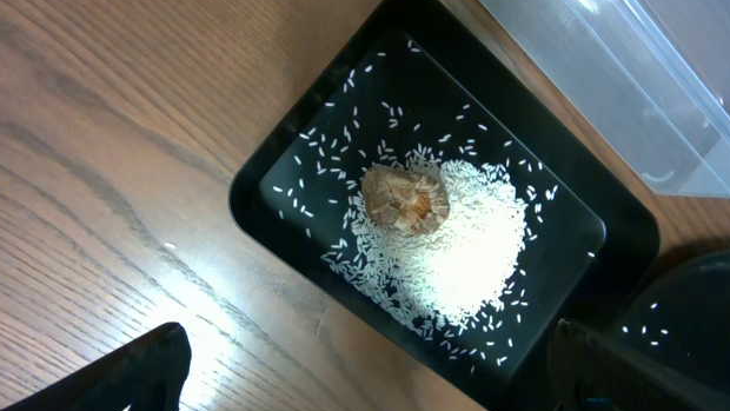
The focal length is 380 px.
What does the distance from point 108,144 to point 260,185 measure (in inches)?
3.83

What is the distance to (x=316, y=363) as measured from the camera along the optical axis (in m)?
0.28

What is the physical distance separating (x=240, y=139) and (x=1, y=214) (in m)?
0.15

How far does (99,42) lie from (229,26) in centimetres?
8.0

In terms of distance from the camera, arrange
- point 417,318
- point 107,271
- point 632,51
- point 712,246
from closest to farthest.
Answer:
point 632,51
point 107,271
point 417,318
point 712,246

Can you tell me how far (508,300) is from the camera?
302 millimetres

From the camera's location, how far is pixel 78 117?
0.24 m

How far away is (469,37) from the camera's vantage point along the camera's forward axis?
0.25 m

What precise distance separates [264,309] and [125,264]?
0.307ft

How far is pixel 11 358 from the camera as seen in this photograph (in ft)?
0.78

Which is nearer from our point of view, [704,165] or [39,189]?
[39,189]

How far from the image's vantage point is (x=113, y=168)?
0.801 ft

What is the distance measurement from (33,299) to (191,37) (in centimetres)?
19.3

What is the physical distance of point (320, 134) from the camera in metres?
0.27

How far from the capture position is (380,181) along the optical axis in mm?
257

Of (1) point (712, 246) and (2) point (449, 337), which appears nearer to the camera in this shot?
(2) point (449, 337)

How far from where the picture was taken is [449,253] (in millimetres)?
289

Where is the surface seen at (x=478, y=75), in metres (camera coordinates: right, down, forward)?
(0.082, -0.093, 0.274)

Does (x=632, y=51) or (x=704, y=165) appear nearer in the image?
(x=632, y=51)

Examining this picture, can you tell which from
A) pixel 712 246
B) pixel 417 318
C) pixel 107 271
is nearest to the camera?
pixel 107 271

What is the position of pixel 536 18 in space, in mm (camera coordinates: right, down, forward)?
(118, -129, 261)

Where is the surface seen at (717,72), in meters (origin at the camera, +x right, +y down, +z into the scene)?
(0.324, -0.122, 0.343)

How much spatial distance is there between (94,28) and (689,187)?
0.44 metres
